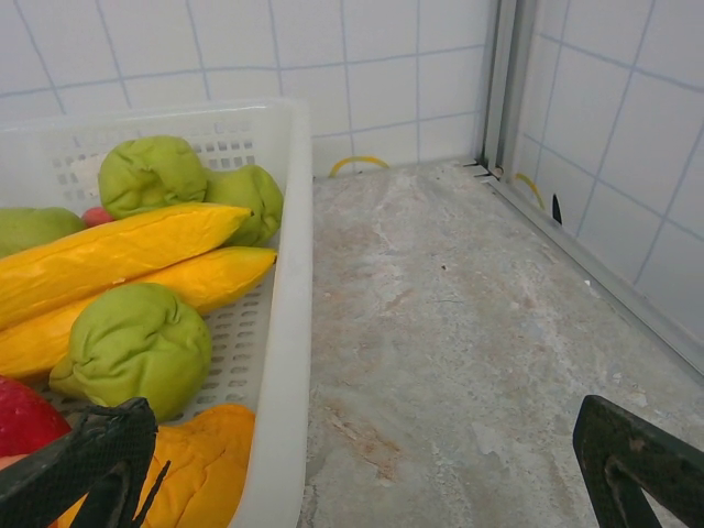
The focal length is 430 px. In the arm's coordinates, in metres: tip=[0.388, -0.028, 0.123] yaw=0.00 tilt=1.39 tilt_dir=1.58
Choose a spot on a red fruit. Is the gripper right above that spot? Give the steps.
Red fruit: pixel (22, 418)
Spot straight below the gripper: below the image
Error right in the image ≈ -0.157 m
Error up in the image ≈ 0.055 m
Image right, in the arm's axes = (cos(yaw), sin(yaw)) = (cos(0.00), sin(0.00)) = (1.000, 0.000)
Image up, in the arm's axes = (-sin(yaw), cos(yaw)) = (0.000, 1.000)
Move = error right * image right + error up * image up = -0.157 * (1.000, 0.000) + 0.055 * (0.000, 1.000) = (-0.157, 0.055) m
New position = tip + move = (0.388, -0.028) + (-0.157, 0.055) = (0.231, 0.027) m
Length of the move = sqrt((-0.157)^2 + 0.055^2) = 0.166 m
Lined up (within 0.02 m)? 0.166 >= 0.02, so no
